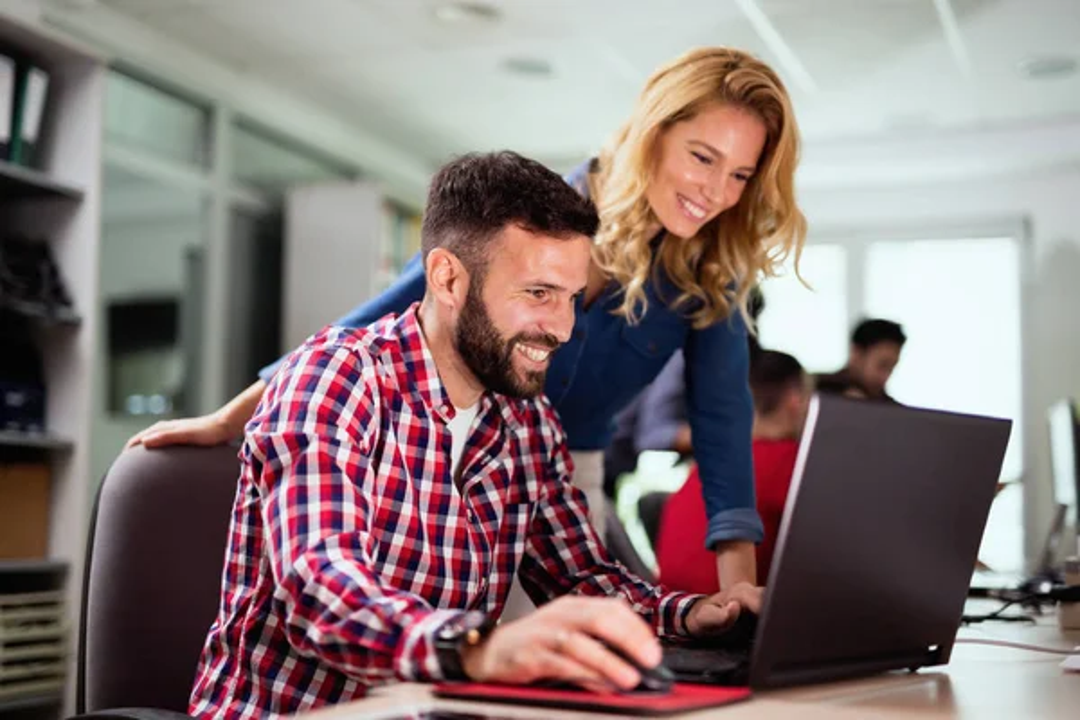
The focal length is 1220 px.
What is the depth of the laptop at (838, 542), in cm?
99.3
